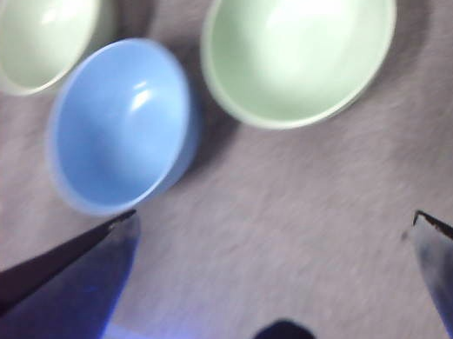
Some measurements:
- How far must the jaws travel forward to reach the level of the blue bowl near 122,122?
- Roughly 23.7 centimetres
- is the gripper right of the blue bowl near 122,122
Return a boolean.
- True
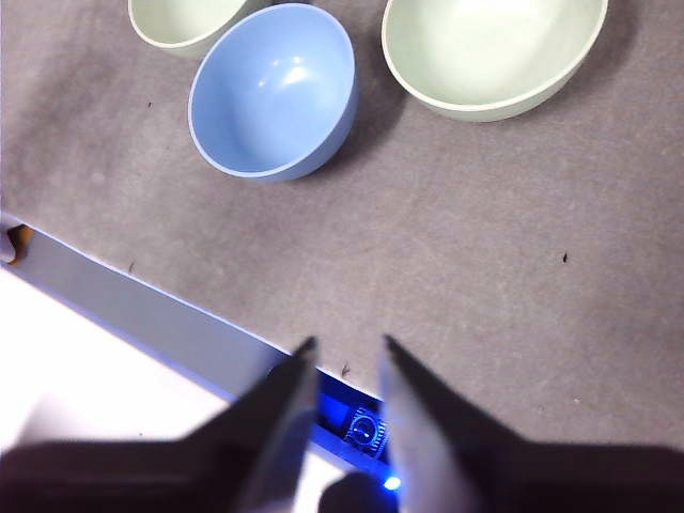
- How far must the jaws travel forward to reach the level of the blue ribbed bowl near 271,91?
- Roughly 31.6 centimetres
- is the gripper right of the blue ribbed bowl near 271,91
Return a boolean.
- True
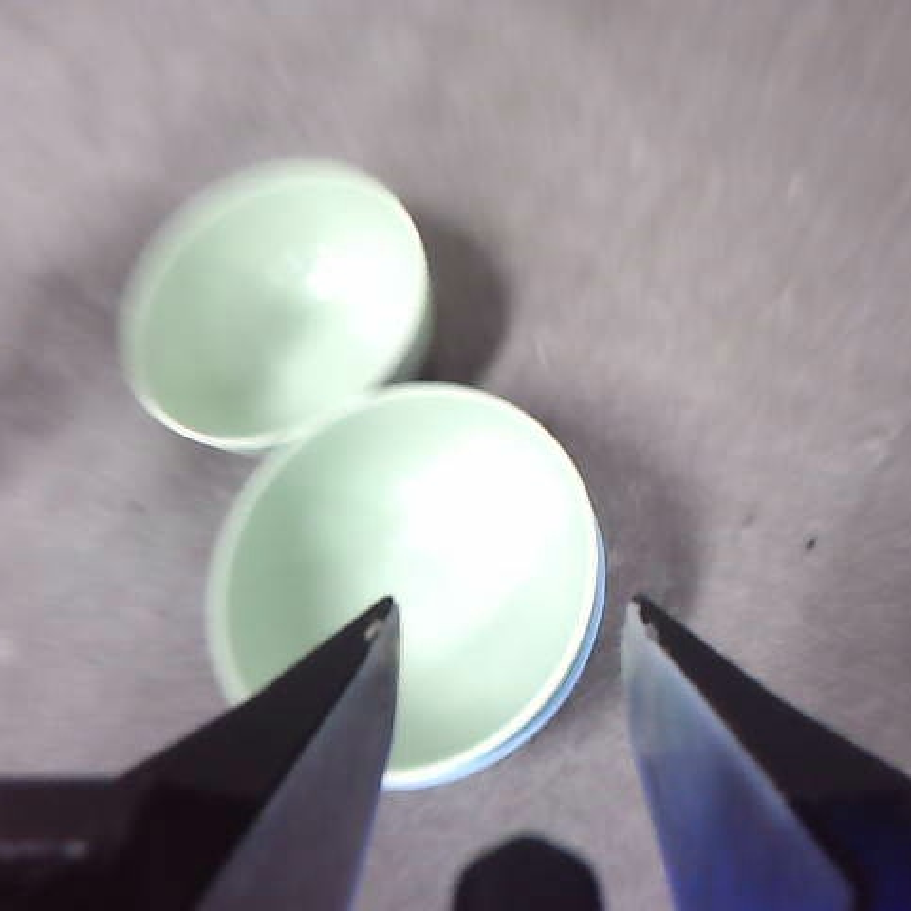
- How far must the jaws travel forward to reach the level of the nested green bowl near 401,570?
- Roughly 19.4 centimetres
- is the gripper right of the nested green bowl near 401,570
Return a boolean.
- True
